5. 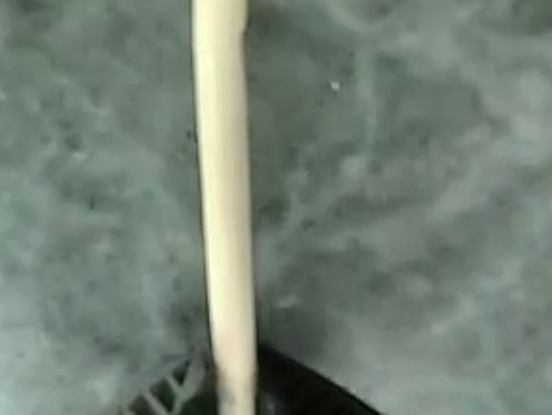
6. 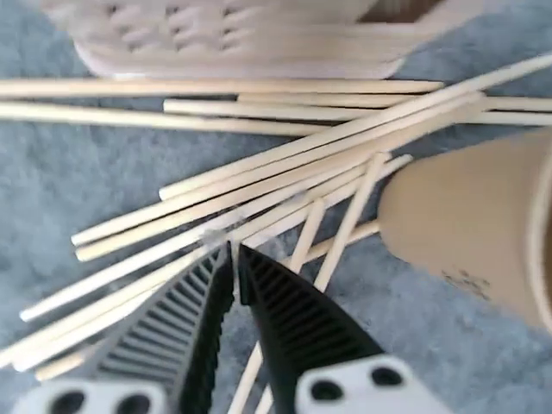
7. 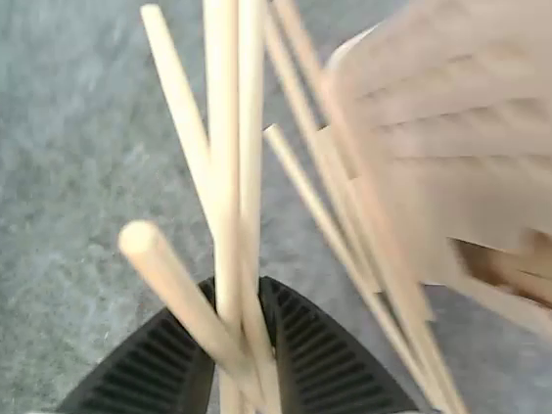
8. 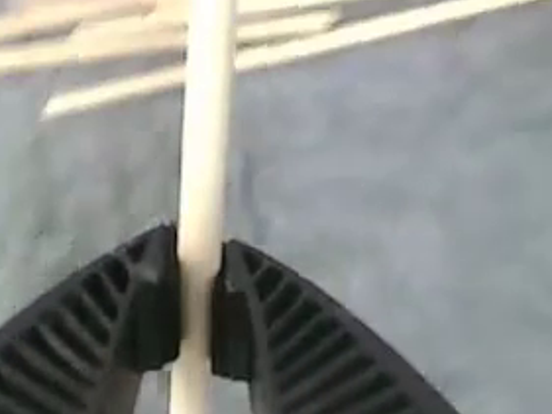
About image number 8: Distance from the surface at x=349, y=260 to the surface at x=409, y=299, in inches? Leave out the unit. 0.9
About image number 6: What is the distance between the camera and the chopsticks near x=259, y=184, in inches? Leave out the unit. 6.1
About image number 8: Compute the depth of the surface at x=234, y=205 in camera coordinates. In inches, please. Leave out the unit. 11.8
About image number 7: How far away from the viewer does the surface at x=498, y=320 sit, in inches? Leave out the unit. 10.5
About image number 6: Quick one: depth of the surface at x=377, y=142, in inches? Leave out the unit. 6.2
